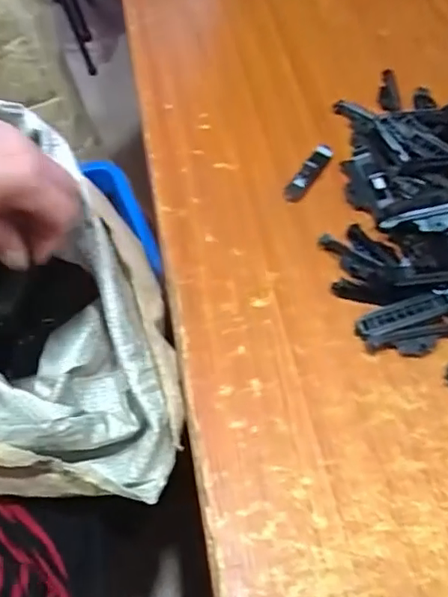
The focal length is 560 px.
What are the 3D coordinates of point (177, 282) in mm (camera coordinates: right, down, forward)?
(-40, -15, 478)

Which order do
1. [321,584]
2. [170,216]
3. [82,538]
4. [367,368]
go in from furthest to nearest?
[82,538] > [170,216] > [367,368] > [321,584]

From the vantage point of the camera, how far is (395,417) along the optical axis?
0.43 metres

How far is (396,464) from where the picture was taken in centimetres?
41.4

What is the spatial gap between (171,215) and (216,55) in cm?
36.9

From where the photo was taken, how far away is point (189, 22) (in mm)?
742

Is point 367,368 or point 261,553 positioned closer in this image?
point 261,553

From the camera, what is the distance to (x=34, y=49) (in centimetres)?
74.9

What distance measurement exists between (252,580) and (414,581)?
10.3cm

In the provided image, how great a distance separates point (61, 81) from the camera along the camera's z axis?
81.3 cm

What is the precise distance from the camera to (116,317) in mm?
409

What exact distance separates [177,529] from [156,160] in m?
0.64

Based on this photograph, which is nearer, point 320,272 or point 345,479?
point 345,479

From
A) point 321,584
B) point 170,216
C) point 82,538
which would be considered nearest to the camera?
point 321,584

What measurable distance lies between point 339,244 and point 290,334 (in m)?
0.10

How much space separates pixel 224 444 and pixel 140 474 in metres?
0.07

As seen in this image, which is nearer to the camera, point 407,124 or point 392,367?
point 392,367

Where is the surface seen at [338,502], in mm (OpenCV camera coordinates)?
(77, 138, 399)

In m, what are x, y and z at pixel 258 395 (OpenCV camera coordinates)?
(0.025, 0.073, 0.433)

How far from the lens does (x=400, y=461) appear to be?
1.362 feet

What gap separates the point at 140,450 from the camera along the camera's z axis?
0.42 m

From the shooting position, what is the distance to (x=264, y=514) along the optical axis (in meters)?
0.39

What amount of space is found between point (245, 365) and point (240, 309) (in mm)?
50
